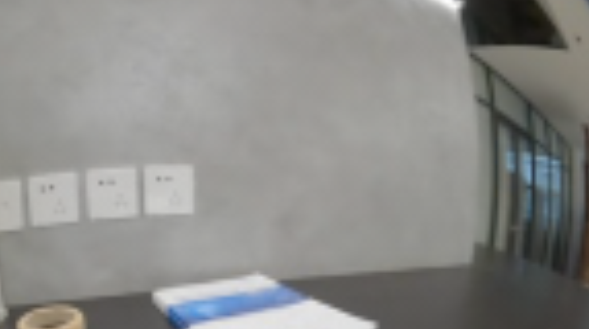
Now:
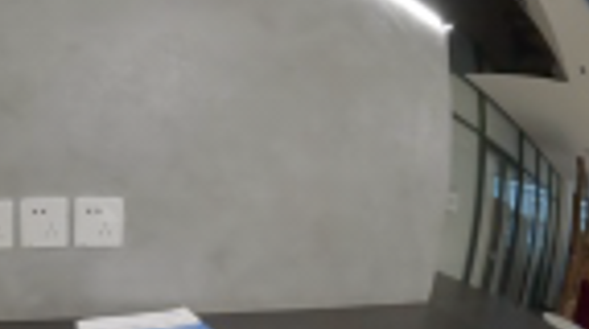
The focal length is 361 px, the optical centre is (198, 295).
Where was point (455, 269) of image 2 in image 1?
[482, 238]
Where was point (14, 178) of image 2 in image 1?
[77, 150]
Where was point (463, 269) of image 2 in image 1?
[487, 240]
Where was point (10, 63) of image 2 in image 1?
[63, 38]
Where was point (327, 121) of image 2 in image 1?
[370, 90]
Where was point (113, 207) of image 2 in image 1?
[183, 175]
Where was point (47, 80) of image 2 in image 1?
[104, 53]
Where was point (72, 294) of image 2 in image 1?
[144, 265]
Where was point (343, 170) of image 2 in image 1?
[390, 137]
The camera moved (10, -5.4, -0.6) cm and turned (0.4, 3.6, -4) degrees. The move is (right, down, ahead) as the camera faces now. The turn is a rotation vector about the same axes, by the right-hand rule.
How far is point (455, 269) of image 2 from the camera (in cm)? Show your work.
Match in image 1: (482, 238)
Lens distortion: too large to triangulate
Depth by eye ≈ 361.5 cm
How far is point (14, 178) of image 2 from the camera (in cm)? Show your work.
Match in image 1: (77, 150)
Lens distortion: too large to triangulate
Depth by eye ≈ 55.7 cm
